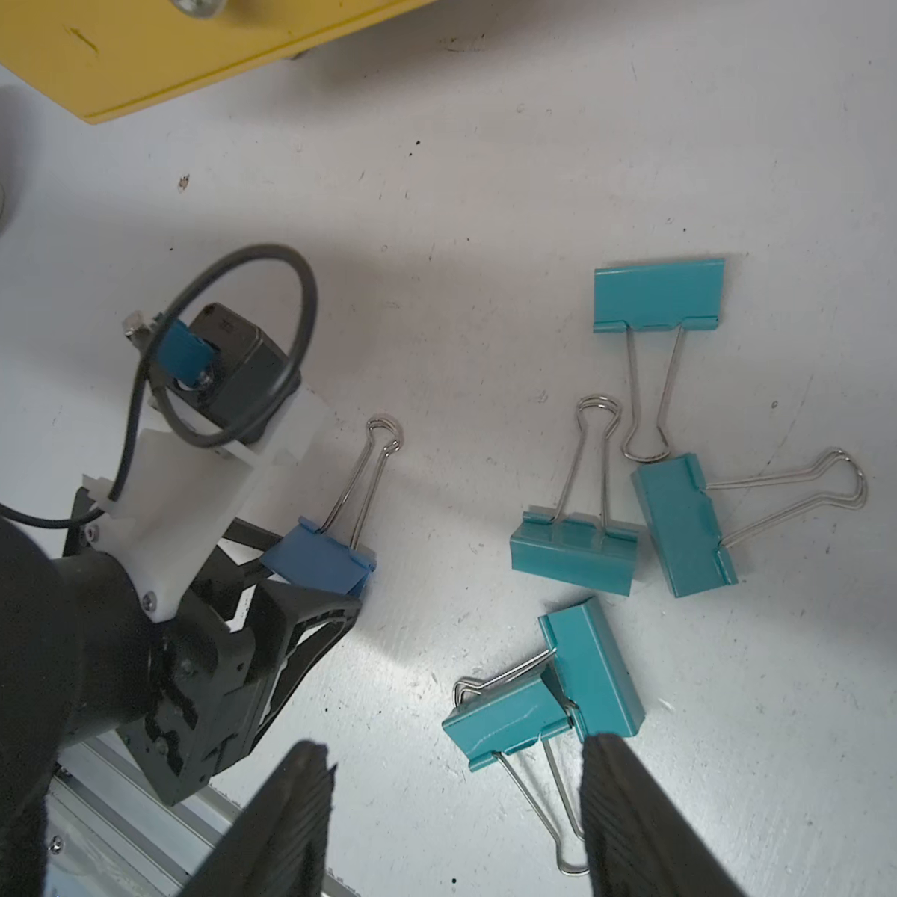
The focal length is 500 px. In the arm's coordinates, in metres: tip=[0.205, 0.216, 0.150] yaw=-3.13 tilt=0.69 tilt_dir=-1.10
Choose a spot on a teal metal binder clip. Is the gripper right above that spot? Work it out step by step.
Teal metal binder clip: pixel (568, 689)
Spot straight below the gripper: (524, 631)
Gap right in the picture ≈ 0.018 m
Gap up in the picture ≈ -0.018 m
Picture right, in the arm's axes = (cos(yaw), sin(yaw)) = (cos(-3.13), sin(-3.13)) = (-1.000, -0.012)
Picture up, in the arm's axes = (-sin(yaw), cos(yaw)) = (0.012, -1.000)
Move = gap right × picture right + gap up × picture up = 0.018 × (-1.000, -0.012) + (-0.018) × (0.012, -1.000) = (-0.018, 0.018) m
Target = tip + move = (0.205, 0.216) + (-0.018, 0.018) = (0.187, 0.234) m
Distance to move = √((-0.018)² + 0.018²) = 0.025 m
Lined up (within 0.02 m)? 0.025 ≥ 0.02, so no
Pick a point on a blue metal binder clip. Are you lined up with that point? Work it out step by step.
Blue metal binder clip: pixel (578, 549)
Spot straight below the gripper: (524, 631)
Gap right in the picture ≈ 0.024 m
Gap up in the picture ≈ 0.034 m
Picture right, in the arm's axes = (cos(yaw), sin(yaw)) = (cos(-3.13), sin(-3.13)) = (-1.000, -0.012)
Picture up, in the arm's axes = (-sin(yaw), cos(yaw)) = (0.012, -1.000)
Move = gap right × picture right + gap up × picture up = 0.024 × (-1.000, -0.012) + 0.034 × (0.012, -1.000) = (-0.024, -0.034) m
Target = tip + move = (0.205, 0.216) + (-0.024, -0.034) = (0.181, 0.182) m
Distance to move = √((-0.024)² + (-0.034)²) = 0.042 m
Lined up (within 0.02 m)? 0.042 ≥ 0.02, so no
